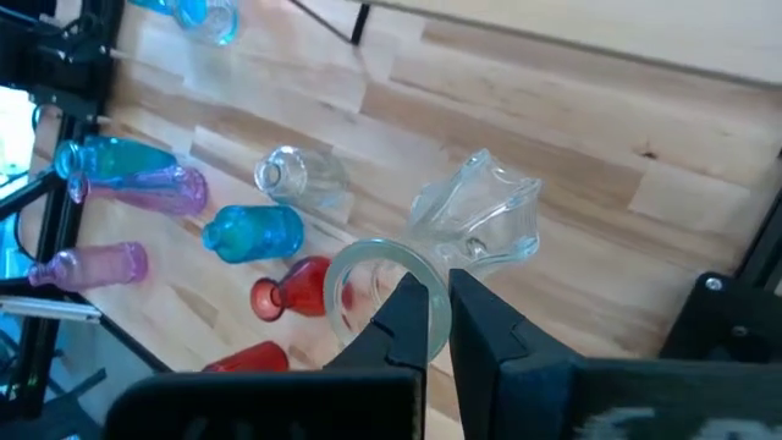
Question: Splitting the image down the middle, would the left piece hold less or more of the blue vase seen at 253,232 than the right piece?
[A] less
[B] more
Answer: [B]

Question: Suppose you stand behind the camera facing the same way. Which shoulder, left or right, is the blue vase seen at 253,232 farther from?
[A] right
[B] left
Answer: [A]

